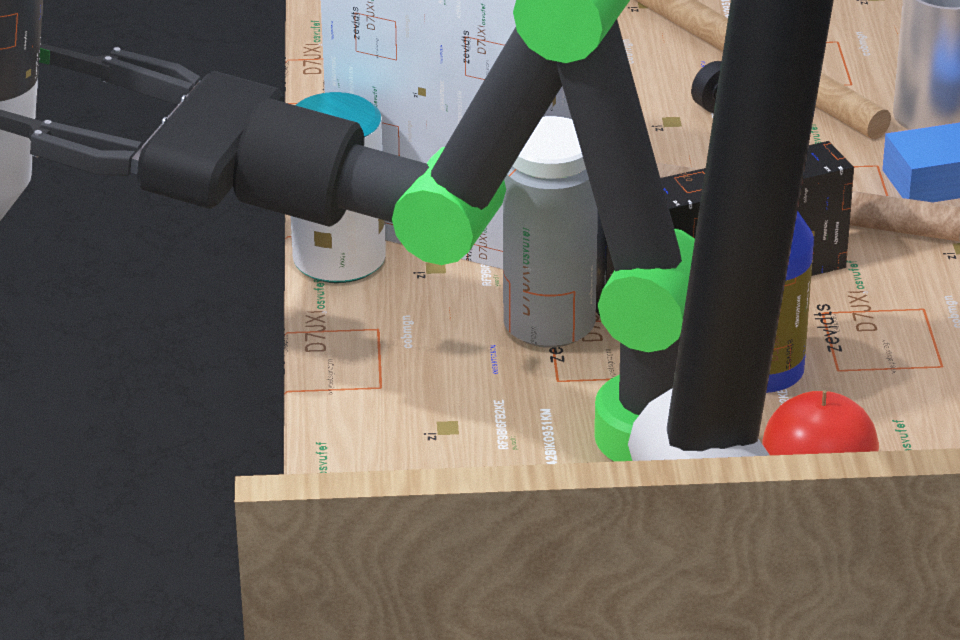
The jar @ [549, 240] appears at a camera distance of 1.88 meters.
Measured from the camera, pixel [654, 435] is 1.56 meters away.
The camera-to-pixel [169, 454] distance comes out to 2.95 meters.
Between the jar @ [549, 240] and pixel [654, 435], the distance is 0.34 meters.
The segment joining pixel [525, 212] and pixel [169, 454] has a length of 1.15 meters.
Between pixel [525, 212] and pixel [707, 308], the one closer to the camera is pixel [707, 308].
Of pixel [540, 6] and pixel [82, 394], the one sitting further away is pixel [82, 394].
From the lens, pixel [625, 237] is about 1.74 meters away.
